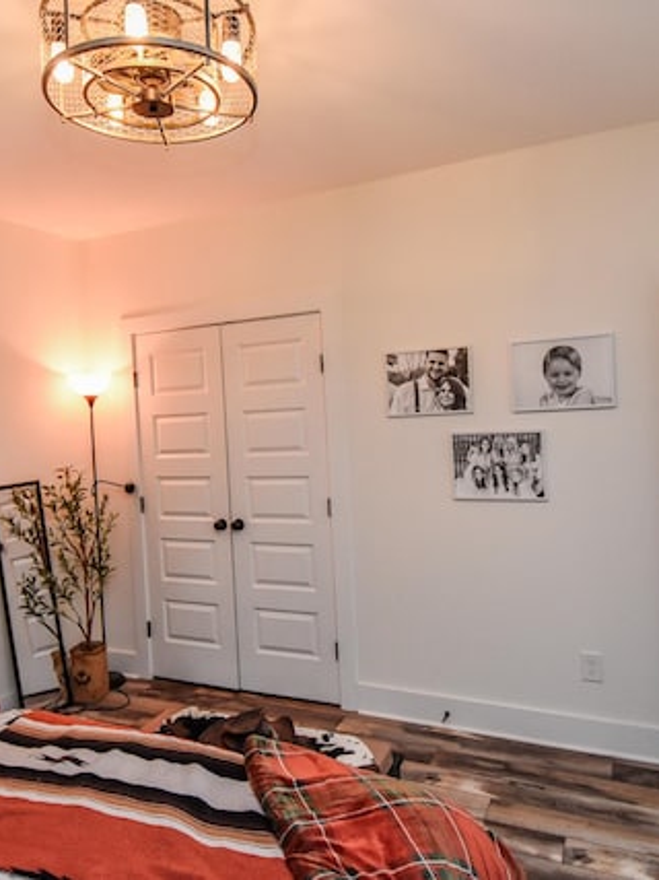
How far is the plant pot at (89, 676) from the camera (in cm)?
365.4
